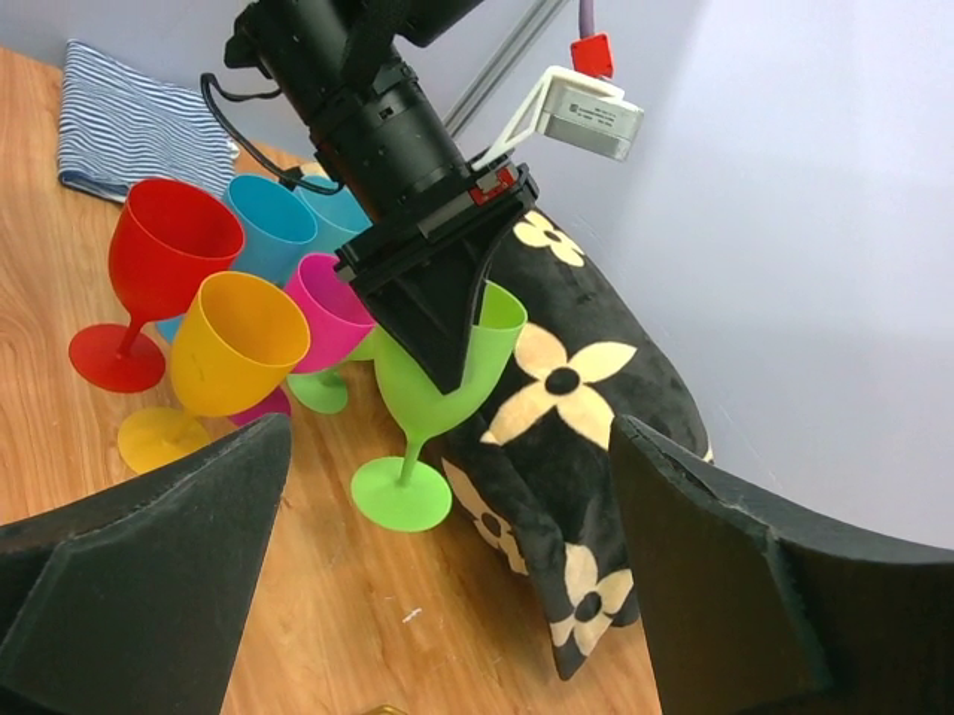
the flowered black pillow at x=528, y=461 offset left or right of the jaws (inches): right: 2.2
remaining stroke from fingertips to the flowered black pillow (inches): 7.2
